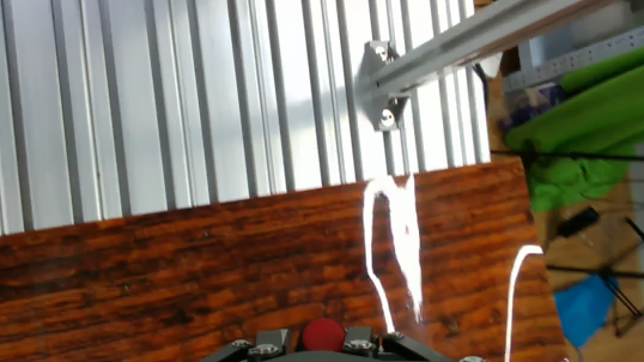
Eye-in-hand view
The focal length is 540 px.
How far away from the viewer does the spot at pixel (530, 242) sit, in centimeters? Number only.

67.0

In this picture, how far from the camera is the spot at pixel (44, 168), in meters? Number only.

0.473

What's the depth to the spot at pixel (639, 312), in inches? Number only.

79.3

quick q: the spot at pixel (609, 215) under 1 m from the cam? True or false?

false

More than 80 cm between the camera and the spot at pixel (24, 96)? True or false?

false

